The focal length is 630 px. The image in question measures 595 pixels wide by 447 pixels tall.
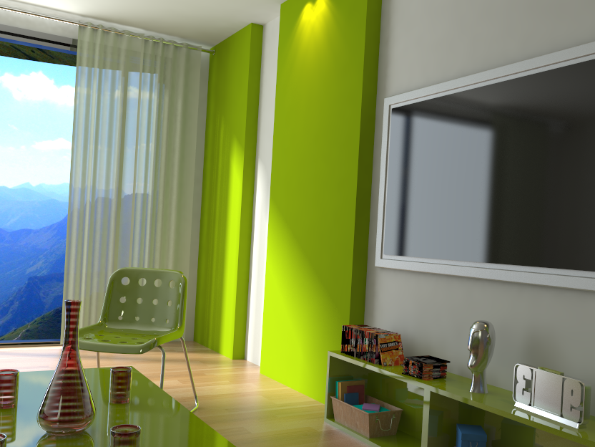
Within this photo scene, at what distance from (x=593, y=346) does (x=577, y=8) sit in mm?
1313

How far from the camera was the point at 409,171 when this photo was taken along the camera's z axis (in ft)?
10.8

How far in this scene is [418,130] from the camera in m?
3.25

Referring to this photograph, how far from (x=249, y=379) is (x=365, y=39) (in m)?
2.32

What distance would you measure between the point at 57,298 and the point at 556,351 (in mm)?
9880

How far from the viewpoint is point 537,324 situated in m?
2.54

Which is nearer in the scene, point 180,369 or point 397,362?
point 397,362

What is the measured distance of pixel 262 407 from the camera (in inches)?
142

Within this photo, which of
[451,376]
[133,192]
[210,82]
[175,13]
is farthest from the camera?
[210,82]

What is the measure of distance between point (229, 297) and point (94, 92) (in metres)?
1.97

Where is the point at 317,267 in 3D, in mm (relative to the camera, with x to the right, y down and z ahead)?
(126, 271, 3899)

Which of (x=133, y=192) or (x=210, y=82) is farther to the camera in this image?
(x=210, y=82)

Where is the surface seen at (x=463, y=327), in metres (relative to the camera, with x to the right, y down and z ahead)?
(0.77, 0.48, 2.91)

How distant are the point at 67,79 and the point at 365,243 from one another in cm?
889

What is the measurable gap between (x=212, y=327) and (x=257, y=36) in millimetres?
2395

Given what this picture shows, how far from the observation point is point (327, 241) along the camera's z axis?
3.82 meters

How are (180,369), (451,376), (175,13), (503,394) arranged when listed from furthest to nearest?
(175,13) → (180,369) → (451,376) → (503,394)

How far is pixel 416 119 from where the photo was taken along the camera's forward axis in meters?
3.26

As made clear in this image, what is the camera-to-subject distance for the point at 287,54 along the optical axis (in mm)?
4433

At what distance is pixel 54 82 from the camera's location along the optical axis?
1091cm

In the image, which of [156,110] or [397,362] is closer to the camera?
[397,362]

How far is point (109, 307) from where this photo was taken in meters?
3.54

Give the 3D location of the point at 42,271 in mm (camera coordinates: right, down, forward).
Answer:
(-4289, 816, 10833)
